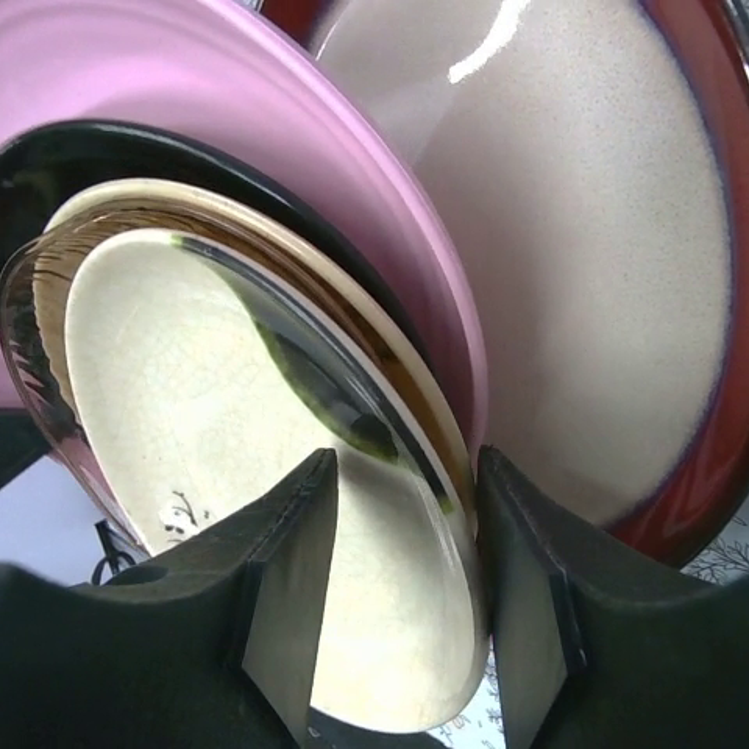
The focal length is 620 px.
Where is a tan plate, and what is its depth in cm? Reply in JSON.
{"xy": [198, 404], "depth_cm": 17.7}
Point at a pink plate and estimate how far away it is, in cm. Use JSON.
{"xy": [198, 69], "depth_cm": 13.1}
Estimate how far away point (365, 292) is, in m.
0.118
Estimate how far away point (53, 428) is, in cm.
21.5
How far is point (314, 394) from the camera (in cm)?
14.6
